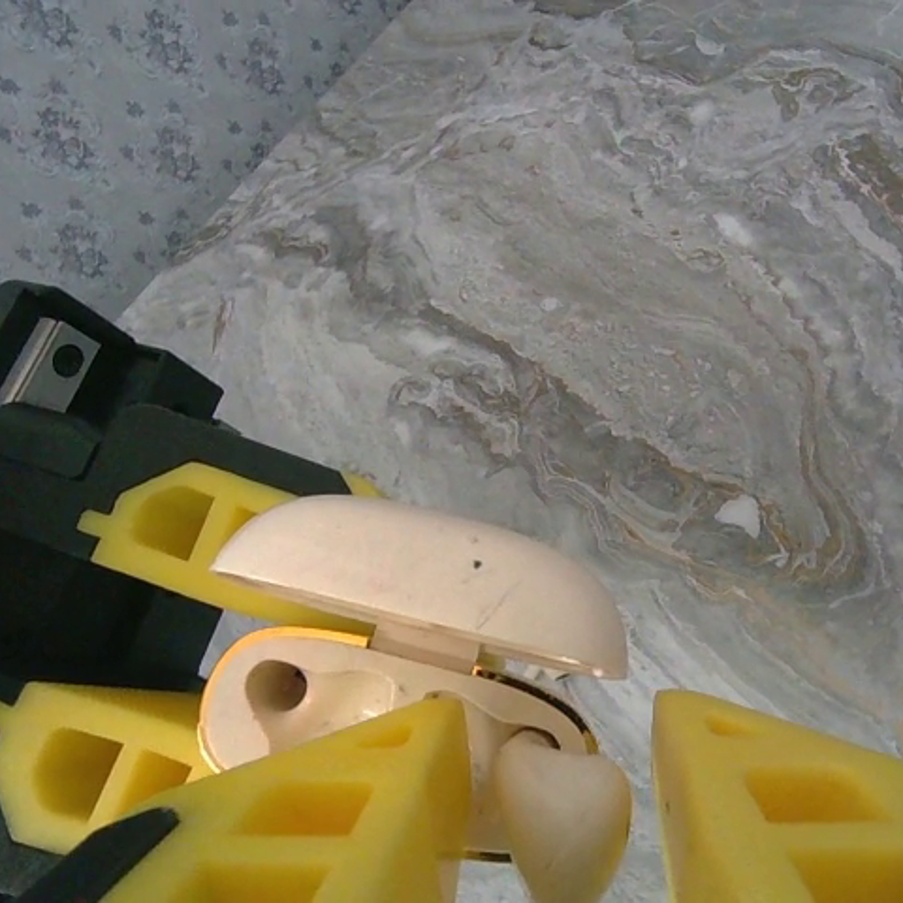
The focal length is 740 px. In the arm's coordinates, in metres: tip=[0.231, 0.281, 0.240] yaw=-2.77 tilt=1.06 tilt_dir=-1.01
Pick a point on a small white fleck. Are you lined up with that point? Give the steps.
Small white fleck: pixel (740, 512)
Spot straight below the gripper: (560, 731)
Offset right in the picture: about 0.015 m
Offset up in the picture: about 0.140 m
Picture right, in the arm's axes = (cos(yaw), sin(yaw)) = (cos(-2.77), sin(-2.77)) = (-0.932, -0.363)
Picture up, in the arm's axes = (-sin(yaw), cos(yaw)) = (0.363, -0.932)
Move = offset right * picture right + offset up * picture up = 0.015 * (-0.932, -0.363) + 0.140 * (0.363, -0.932) = (0.037, -0.136) m
Goal = tip + move = (0.231, 0.281) + (0.037, -0.136) = (0.268, 0.145) m
Length of the move = sqrt(0.037^2 + (-0.136)^2) = 0.141 m
Lined up (within 0.02 m)? 0.141 >= 0.02, so no
